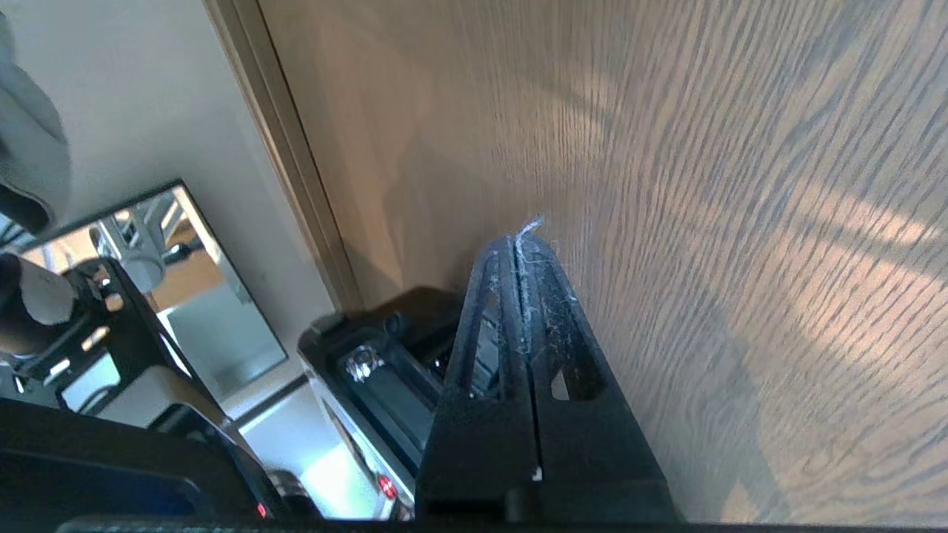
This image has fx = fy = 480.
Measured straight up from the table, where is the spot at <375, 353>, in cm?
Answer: 18.9 cm
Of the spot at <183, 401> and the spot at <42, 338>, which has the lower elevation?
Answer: the spot at <183, 401>
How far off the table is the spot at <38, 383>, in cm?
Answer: 44.6 cm
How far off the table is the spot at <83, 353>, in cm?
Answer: 40.2 cm
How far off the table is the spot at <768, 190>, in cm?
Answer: 0.0 cm
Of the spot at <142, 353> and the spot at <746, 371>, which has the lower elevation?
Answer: the spot at <746, 371>
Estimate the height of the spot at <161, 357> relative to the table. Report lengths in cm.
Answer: 34.4 cm
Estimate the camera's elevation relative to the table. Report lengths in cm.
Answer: 27.9 cm
